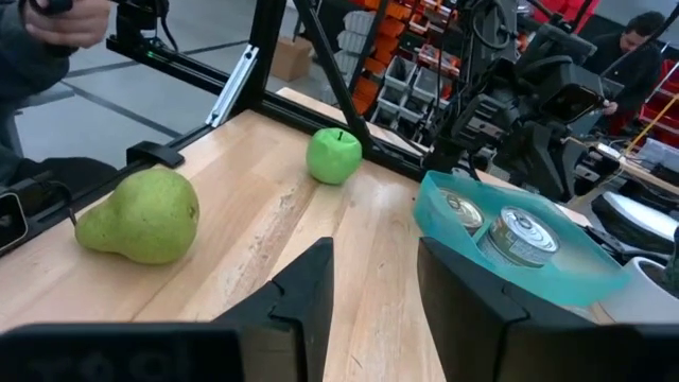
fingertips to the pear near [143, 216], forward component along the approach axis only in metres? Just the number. 0.144
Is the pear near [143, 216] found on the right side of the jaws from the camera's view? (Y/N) N
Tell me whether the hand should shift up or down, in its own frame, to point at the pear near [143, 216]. down
